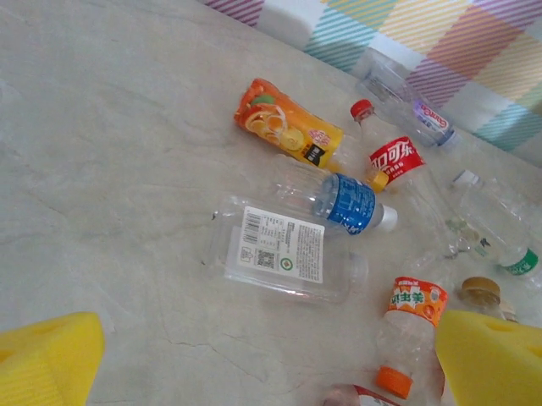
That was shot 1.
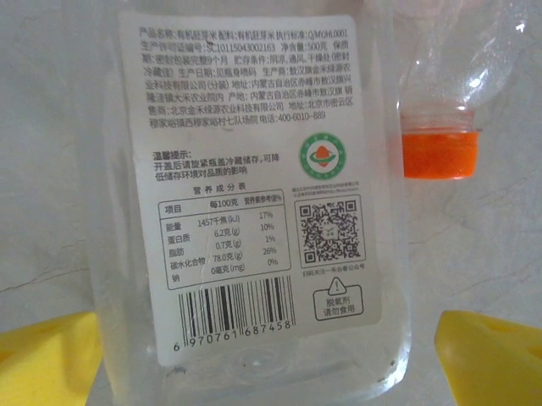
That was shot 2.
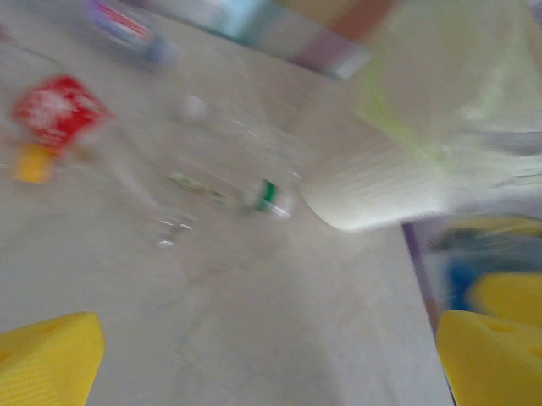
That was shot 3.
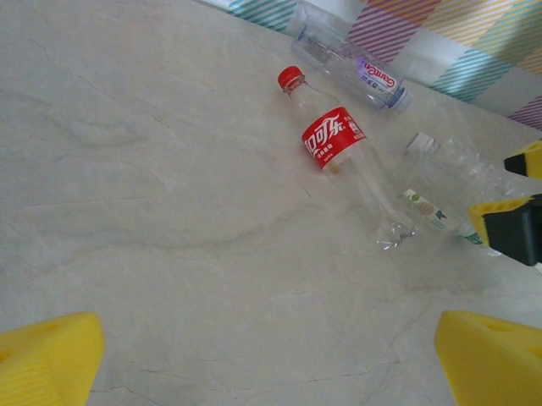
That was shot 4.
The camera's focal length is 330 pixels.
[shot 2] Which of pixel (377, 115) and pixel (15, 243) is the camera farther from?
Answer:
pixel (377, 115)
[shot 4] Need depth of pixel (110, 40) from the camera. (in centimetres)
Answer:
38.7 cm
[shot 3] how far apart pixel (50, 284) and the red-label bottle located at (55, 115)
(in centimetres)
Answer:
13.7 cm
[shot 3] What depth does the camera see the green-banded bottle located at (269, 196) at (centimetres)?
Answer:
39.1 cm
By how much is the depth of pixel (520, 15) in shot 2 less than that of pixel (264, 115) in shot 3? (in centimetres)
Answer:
33.5 cm
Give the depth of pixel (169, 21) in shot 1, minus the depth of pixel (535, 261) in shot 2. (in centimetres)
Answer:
30.3 cm
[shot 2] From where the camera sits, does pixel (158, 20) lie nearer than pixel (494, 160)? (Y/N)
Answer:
Y
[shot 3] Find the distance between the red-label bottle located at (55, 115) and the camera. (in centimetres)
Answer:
25.7 cm
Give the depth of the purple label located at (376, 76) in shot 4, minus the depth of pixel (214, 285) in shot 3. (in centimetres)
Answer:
7.3 cm
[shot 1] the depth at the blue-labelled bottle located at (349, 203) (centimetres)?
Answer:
35.1 cm
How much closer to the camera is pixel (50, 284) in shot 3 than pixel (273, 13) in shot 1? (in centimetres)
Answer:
24.5 cm
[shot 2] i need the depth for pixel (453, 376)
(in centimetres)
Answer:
8.6 cm
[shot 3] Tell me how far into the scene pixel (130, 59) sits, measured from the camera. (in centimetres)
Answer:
36.9 cm
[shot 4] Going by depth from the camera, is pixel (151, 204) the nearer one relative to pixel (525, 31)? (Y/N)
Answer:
Y
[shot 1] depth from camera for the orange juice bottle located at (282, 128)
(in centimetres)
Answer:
38.5 cm
